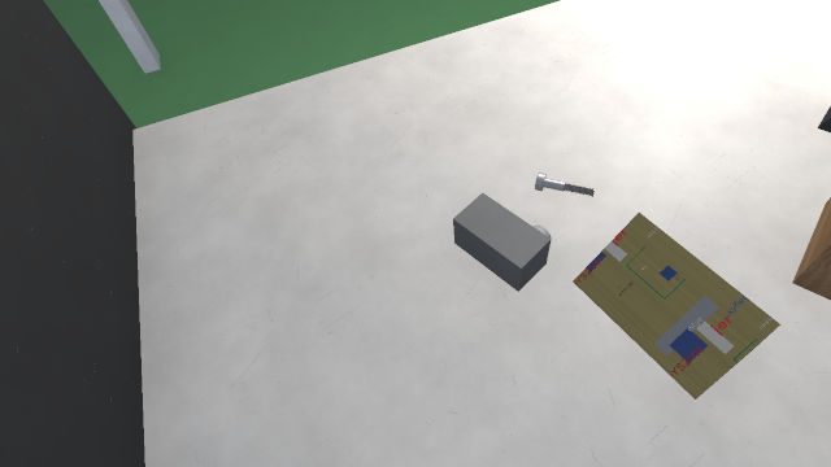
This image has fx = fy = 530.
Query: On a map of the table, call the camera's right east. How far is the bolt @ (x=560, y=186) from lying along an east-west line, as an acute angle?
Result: 20 degrees
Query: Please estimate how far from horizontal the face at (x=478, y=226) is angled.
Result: 1 degree
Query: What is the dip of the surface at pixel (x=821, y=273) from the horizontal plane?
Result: 90 degrees
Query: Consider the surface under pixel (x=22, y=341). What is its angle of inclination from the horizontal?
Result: 90 degrees
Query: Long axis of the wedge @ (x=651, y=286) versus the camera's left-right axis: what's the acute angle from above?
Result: 55 degrees
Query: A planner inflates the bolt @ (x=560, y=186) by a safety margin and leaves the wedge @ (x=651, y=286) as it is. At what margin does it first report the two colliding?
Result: 4.7 cm
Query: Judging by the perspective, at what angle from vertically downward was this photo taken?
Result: 35 degrees
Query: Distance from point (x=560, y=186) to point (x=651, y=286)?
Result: 11.4 cm
